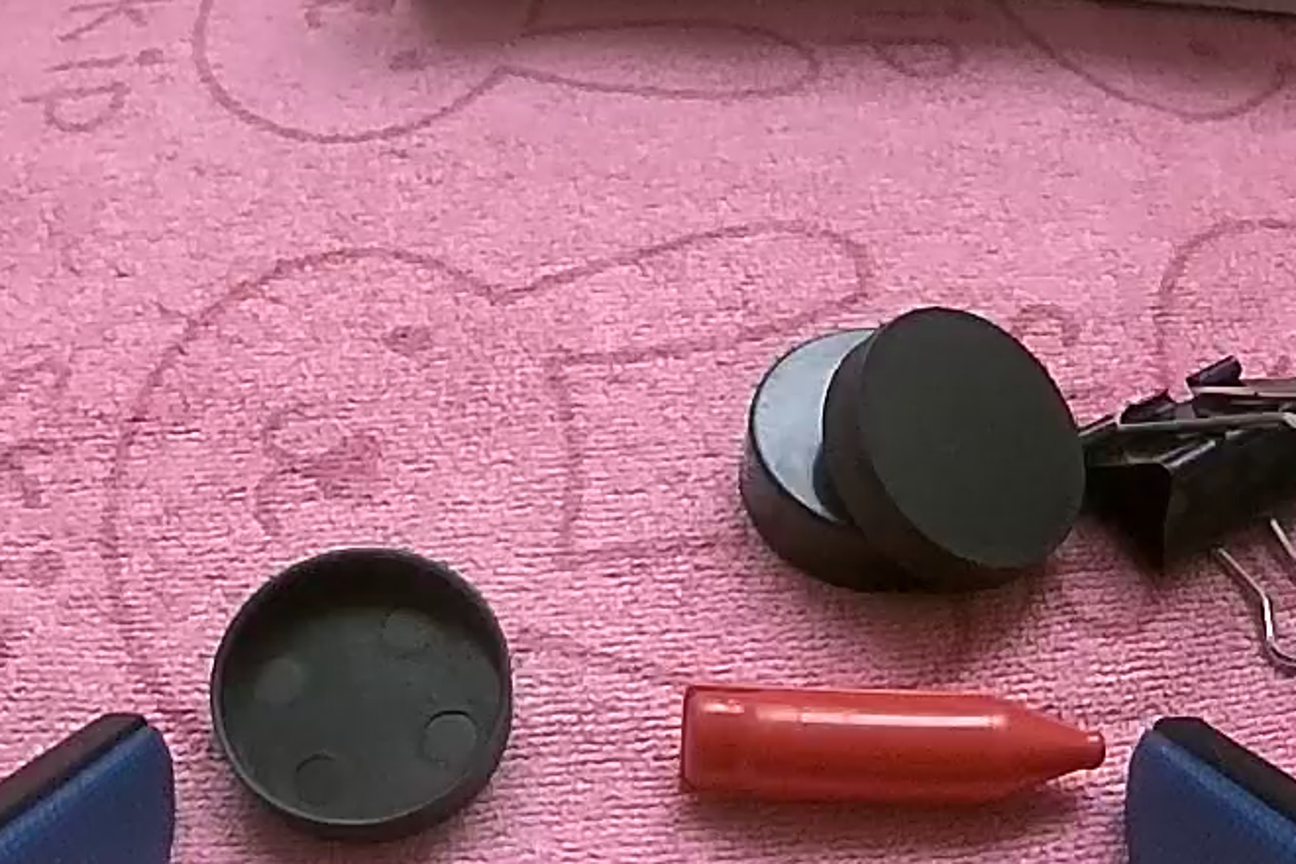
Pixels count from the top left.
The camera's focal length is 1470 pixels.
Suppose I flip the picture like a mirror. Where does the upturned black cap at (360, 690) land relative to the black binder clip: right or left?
right
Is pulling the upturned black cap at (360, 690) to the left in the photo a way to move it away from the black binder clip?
yes
